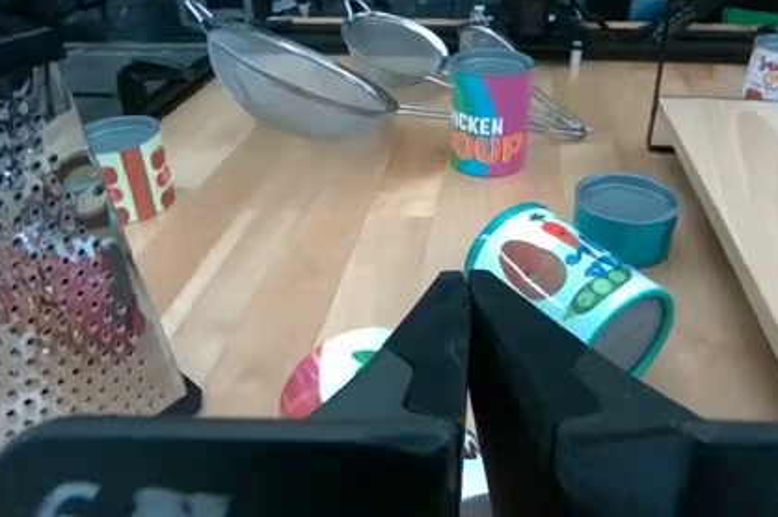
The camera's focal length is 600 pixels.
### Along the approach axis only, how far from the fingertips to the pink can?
34.5 centimeters.

